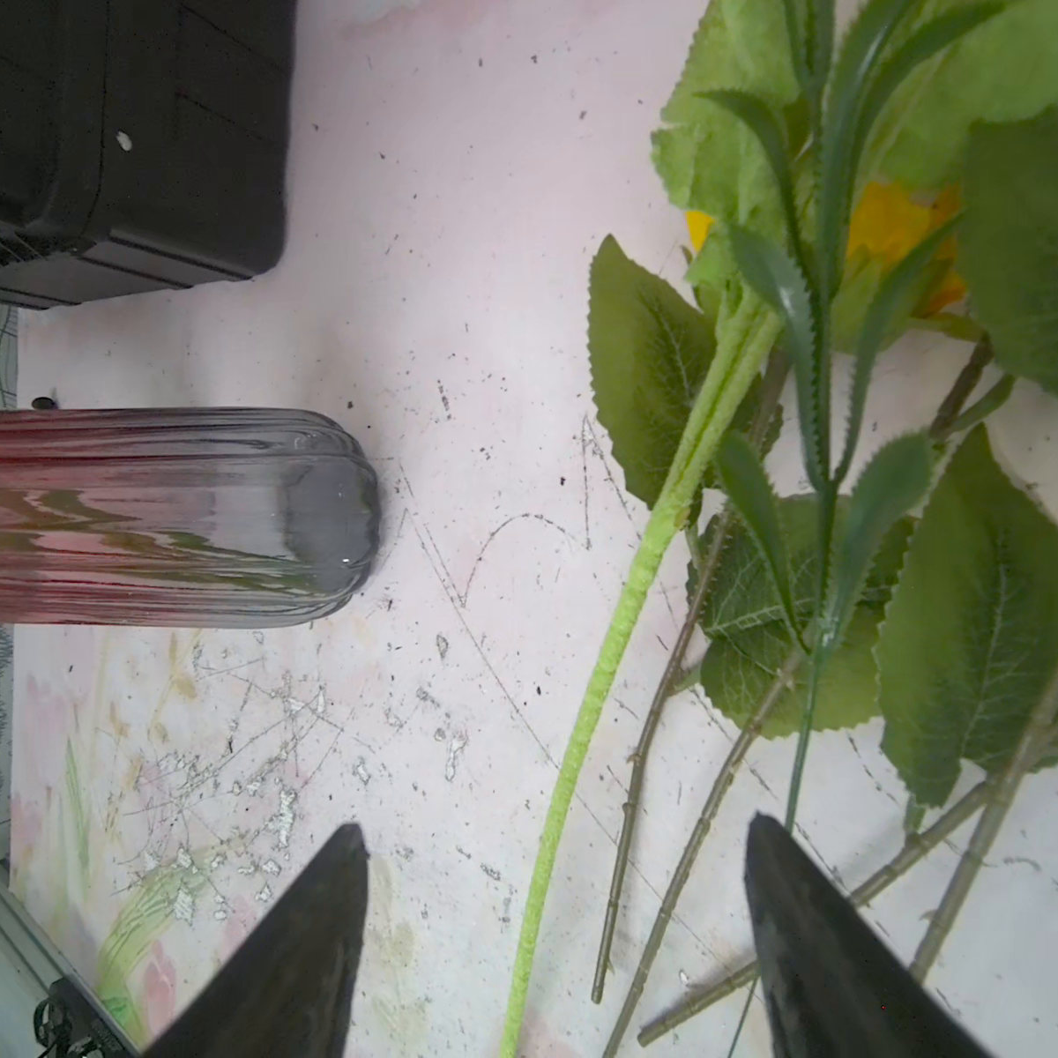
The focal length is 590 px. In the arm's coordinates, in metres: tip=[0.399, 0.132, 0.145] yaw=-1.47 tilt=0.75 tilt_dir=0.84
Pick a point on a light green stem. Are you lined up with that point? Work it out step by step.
Light green stem: at (747, 332)
Where the gripper would land if lowered straight down: (730, 713)
Gap right in the picture ~ 0.018 m
Gap up in the picture ~ 0.096 m
Picture right, in the arm's axes = (cos(yaw), sin(yaw)) = (cos(-1.47), sin(-1.47)) = (0.101, -0.995)
Picture up, in the arm's axes = (-sin(yaw), cos(yaw)) = (0.995, 0.101)
Move = gap right * picture right + gap up * picture up = 0.018 * (0.101, -0.995) + 0.096 * (0.995, 0.101) = (0.097, -0.008) m
Goal = tip + move = (0.399, 0.132) + (0.097, -0.008) = (0.496, 0.124) m
Length of the move = sqrt(0.097**2 + (-0.008)**2) = 0.097 m
Lined up (within 0.02 m)? 0.097 >= 0.02, so no
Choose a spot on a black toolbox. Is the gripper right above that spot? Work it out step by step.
Black toolbox: at (18, 152)
Where the gripper would land if lowered straight down: (730, 713)
Gap right in the picture ~ -0.261 m
Gap up in the picture ~ 0.200 m
Picture right, in the arm's axes = (cos(yaw), sin(yaw)) = (cos(-1.47), sin(-1.47)) = (0.101, -0.995)
Picture up, in the arm's axes = (-sin(yaw), cos(yaw)) = (0.995, 0.101)
Move = gap right * picture right + gap up * picture up = -0.261 * (0.101, -0.995) + 0.200 * (0.995, 0.101) = (0.173, 0.280) m
Goal = tip + move = (0.399, 0.132) + (0.173, 0.280) = (0.572, 0.412) m
Length of the move = sqrt(0.173**2 + 0.280**2) = 0.329 m
Lined up (within 0.02 m)? 0.329 >= 0.02, so no
